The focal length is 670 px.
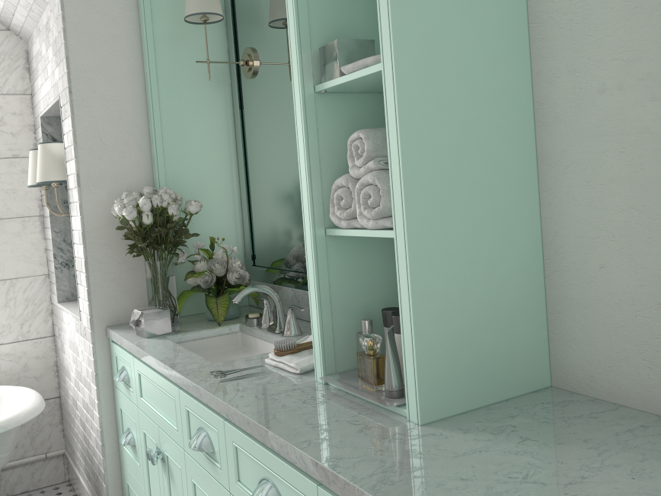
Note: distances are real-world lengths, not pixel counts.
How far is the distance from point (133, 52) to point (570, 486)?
2740 mm

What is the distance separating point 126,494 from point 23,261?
1674 millimetres

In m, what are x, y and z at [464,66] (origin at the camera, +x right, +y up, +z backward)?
(0.33, 0.44, -1.64)

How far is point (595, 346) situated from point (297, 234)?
1.54 meters

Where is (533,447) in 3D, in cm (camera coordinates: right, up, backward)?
(42, -41, -144)

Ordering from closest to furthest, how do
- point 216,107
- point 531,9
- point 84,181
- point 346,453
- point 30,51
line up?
point 346,453 → point 531,9 → point 84,181 → point 216,107 → point 30,51

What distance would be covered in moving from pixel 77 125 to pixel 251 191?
871 mm

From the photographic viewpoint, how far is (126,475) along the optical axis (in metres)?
3.13

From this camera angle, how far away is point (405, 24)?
154 cm

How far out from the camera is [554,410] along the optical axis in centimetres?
165

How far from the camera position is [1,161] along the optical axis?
3995 mm

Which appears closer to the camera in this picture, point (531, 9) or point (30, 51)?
point (531, 9)

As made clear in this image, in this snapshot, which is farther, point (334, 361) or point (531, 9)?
point (334, 361)

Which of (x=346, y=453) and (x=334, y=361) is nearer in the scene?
(x=346, y=453)

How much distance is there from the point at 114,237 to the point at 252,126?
0.84m

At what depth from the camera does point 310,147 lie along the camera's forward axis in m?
1.93

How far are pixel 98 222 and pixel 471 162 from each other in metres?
2.06

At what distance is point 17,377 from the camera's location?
4.09 m

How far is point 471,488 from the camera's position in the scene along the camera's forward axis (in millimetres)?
1268

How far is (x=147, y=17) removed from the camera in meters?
3.15

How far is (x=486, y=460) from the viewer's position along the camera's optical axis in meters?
1.39

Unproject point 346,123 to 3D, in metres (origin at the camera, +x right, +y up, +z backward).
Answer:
(0.05, 0.37, -1.99)

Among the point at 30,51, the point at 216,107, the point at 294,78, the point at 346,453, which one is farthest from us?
the point at 30,51
